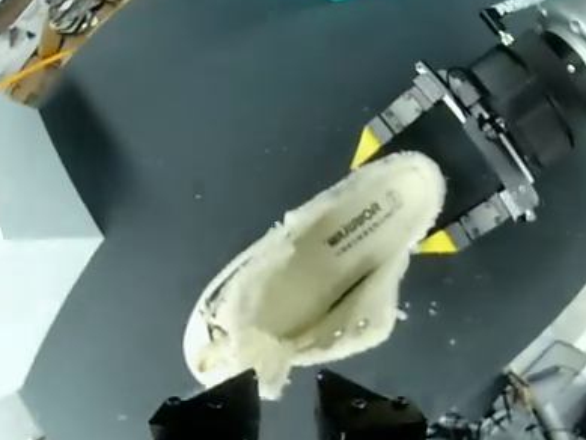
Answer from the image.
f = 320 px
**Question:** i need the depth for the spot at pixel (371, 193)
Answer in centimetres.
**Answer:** 25.4 cm

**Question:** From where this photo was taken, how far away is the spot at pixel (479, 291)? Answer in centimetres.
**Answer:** 25.2 cm

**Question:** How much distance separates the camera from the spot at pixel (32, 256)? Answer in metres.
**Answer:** 0.230 m

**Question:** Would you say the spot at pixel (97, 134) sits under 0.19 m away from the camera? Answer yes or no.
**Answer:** no

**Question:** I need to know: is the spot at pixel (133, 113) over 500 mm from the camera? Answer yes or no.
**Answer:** no

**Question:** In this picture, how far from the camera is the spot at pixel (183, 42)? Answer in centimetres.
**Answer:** 32.5 cm

